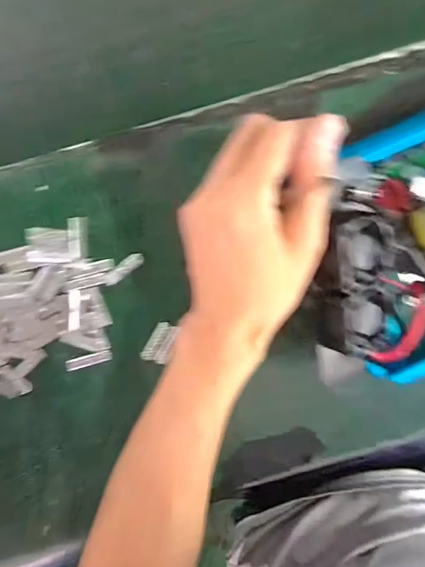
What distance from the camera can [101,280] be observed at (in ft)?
1.052

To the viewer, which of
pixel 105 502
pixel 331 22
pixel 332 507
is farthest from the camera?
pixel 331 22

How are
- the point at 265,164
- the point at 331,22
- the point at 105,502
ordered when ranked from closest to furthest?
the point at 265,164 → the point at 105,502 → the point at 331,22

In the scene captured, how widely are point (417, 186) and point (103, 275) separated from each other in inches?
8.89

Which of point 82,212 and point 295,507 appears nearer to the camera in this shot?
point 82,212

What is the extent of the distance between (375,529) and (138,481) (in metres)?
0.277

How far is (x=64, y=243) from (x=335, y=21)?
3.463 ft

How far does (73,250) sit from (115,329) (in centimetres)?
6.6

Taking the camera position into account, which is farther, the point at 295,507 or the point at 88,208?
the point at 295,507

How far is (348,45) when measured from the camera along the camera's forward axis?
110.8 centimetres

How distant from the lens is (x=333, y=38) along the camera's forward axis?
3.555ft

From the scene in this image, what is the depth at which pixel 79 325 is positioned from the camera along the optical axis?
32.0cm

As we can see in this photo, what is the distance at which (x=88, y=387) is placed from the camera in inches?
12.80

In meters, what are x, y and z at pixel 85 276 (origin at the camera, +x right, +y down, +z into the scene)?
(-0.094, -0.005, 0.321)

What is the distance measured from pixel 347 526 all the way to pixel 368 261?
12.02 inches

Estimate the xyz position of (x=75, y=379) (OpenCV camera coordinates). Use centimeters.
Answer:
(-10.2, 7.1, 32.2)

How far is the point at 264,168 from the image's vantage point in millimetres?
223

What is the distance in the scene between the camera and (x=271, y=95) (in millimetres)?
321

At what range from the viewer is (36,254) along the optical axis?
32.0 cm

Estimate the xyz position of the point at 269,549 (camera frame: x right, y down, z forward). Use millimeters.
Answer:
(57, 264, 429)

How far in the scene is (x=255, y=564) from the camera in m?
0.427

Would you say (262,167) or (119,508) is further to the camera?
(119,508)

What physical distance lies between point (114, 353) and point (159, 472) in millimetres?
94
